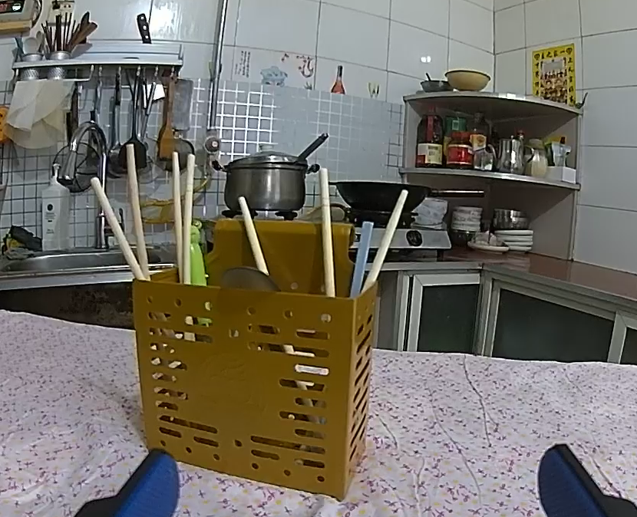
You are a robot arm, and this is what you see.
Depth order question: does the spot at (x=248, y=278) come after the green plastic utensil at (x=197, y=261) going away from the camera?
No
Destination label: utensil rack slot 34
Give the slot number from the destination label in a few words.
Slot 34
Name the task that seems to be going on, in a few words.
Sorting chopsticks and utensils, perhaps
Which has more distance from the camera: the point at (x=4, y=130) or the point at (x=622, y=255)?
The point at (x=622, y=255)
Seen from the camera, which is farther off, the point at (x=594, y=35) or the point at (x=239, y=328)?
The point at (x=594, y=35)
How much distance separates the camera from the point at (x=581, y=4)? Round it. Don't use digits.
One hundred fifty-nine centimetres
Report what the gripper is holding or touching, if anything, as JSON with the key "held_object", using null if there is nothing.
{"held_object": null}
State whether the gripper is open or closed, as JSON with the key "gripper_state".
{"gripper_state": "open"}
